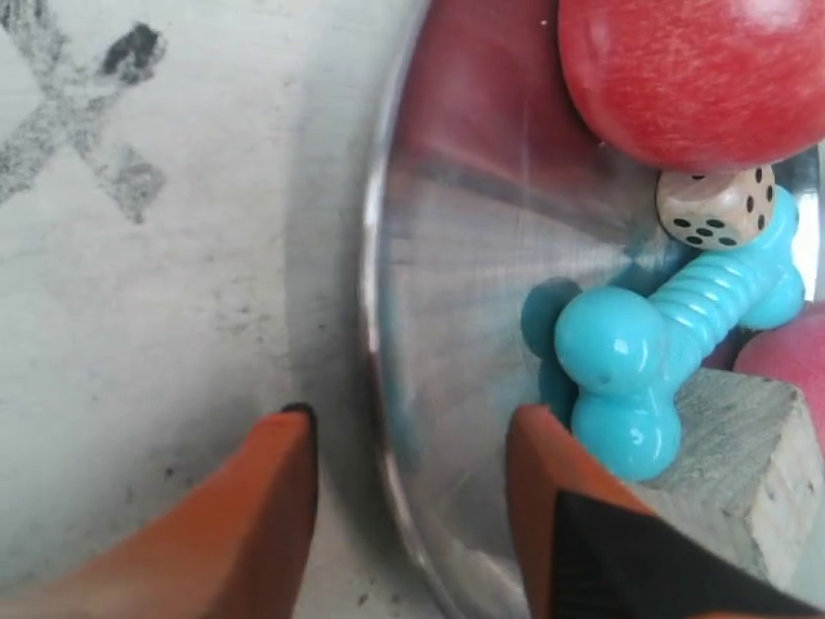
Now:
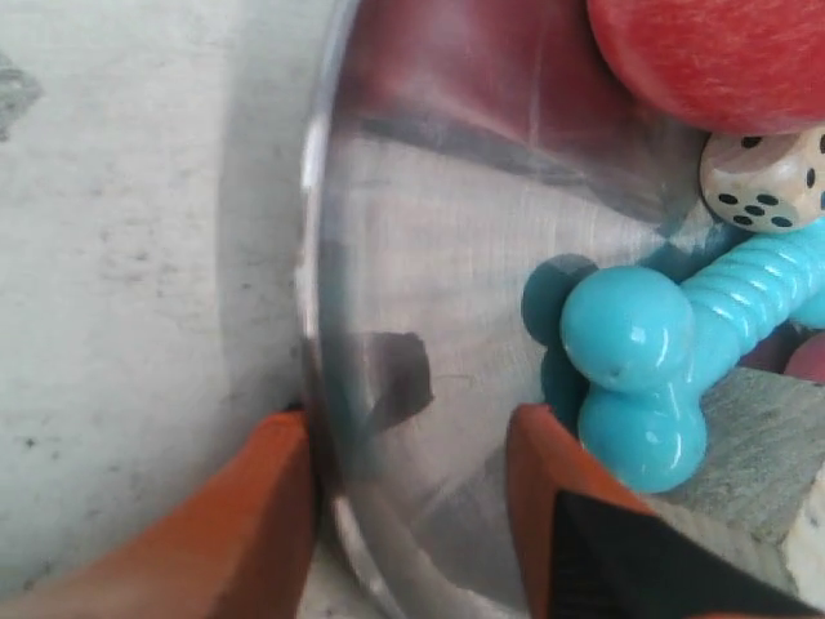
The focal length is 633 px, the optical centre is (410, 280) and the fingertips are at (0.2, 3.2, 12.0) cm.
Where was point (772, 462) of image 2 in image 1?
[734, 448]
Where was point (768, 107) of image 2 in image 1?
[719, 156]
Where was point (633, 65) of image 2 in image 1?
[606, 121]
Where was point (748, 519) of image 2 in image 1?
[718, 497]
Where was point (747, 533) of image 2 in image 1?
[718, 509]
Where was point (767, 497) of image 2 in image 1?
[733, 477]
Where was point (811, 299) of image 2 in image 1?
[754, 305]
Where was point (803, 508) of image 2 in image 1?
[762, 485]
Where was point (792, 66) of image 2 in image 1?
[736, 126]
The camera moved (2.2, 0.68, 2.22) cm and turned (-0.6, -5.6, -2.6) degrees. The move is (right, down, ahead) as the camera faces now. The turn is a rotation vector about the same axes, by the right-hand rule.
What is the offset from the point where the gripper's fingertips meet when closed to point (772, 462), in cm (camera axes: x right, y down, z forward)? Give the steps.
Same point in image 1: (734, 448)
Lens distortion: small
Corrected for the turn = (734, 448) rotated by (0.6, 5.6, 2.6) degrees = (807, 467)
Disparity in x = 807 − 772 = 35 px
Pixels from centre = 807 − 410 = 397 px
Depth = (focal length × move right − pixels from centre × move ahead) / disparity = (633 × 2.2 − 397 × 2.22) / 35 = (1392.6 − 881.34) / 35 = 511.26 / 35 = 14.6 cm
Right of the camera = (x − centre x) × depth / focal length = (772 − 410) × 14.6 / 633 = 8.3 cm
Down from the camera = (y − centre y) × depth / focal length = (462 − 280) × 14.6 / 633 = 4.2 cm
Offset = (right, down, depth) − fingertips = (8.3, 4.2, 14.6) − (0.2, 3.2, 12.0) = (8.1, 1.0, 2.6) cm
Between the fingers? no
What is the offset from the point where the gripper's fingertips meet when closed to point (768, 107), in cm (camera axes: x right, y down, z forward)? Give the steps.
Same point in image 1: (719, 156)
Lens distortion: small
Corrected for the turn = (719, 156) rotated by (0.6, 5.6, 2.6) degrees = (806, 158)
Disparity in y = 158 − 107 = 51 px
Pixels from centre = 158 − 280 = -122 px
Depth = (focal length × move down − pixels from centre × move ahead) / disparity = (633 × 0.68 − (-122) × 2.22) / 51 = (430.44 − (-270.84)) / 51 = 701.28 / 51 = 13.8 cm
Right of the camera = (x − centre x) × depth / focal length = (768 − 410) × 13.8 / 633 = 7.8 cm
Down from the camera = (y − centre y) × depth / focal length = (107 − 280) × 13.8 / 633 = -3.8 cm
Offset = (right, down, depth) − fingertips = (7.8, -3.8, 13.8) − (0.2, 3.2, 12.0) = (7.6, -7.0, 1.8) cm
Between the fingers? no
